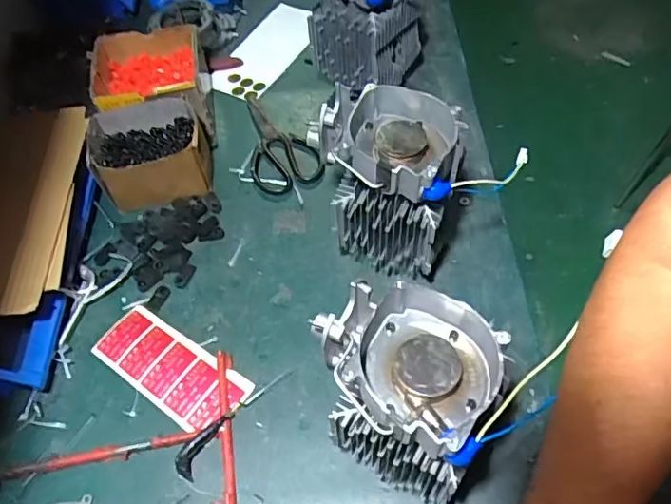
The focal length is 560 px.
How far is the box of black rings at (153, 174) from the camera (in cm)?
77.0
